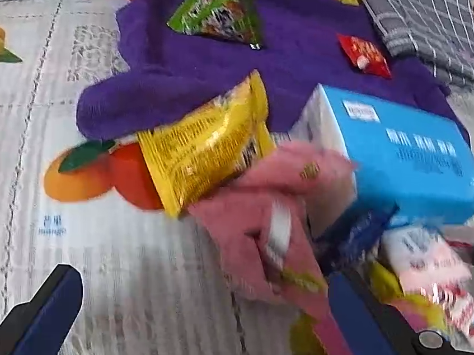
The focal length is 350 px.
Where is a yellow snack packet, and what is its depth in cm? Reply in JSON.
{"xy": [191, 154], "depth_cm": 19.0}
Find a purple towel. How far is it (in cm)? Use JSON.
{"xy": [297, 20], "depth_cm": 36.9}
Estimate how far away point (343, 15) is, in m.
0.379
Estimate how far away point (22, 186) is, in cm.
18.6
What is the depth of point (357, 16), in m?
0.379
